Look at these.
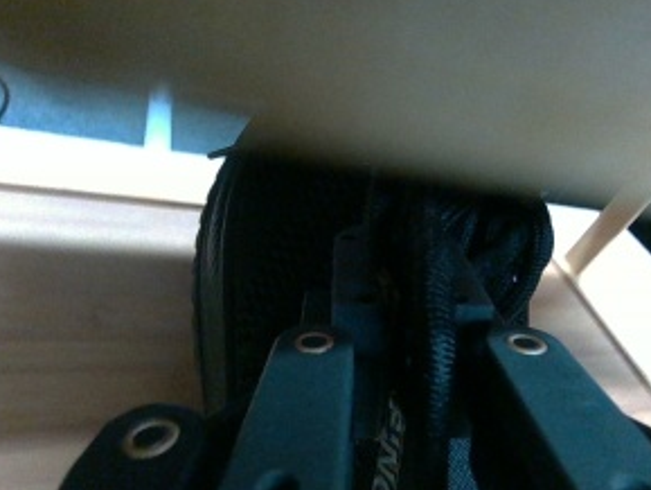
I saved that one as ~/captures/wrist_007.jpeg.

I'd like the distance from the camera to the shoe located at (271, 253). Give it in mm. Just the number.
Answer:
132
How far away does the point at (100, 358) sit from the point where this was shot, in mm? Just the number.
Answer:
201
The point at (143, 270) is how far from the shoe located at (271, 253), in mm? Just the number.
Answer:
132
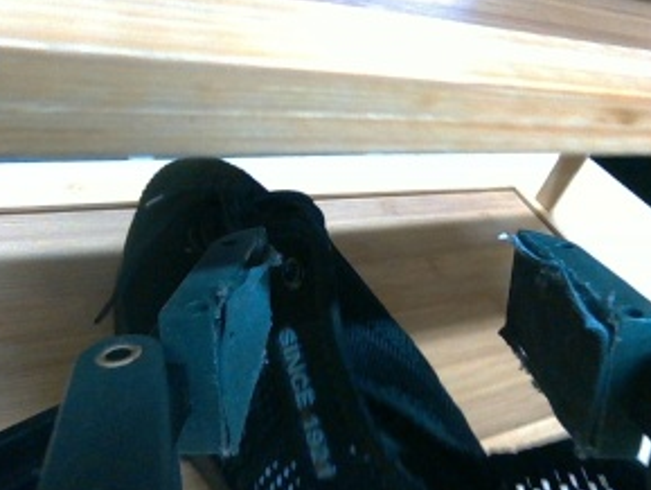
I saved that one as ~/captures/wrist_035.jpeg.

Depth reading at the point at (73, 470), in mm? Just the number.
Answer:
50
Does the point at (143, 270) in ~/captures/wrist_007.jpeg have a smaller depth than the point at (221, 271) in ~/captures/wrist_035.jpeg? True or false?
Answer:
false
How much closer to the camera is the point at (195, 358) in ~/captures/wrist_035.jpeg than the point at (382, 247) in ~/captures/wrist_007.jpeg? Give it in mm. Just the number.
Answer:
26
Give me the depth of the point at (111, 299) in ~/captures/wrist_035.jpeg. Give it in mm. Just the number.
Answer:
249
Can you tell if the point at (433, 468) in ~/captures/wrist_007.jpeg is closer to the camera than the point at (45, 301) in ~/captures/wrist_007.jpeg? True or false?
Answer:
true
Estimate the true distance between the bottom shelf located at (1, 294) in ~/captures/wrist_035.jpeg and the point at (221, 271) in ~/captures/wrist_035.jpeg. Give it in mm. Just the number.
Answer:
206
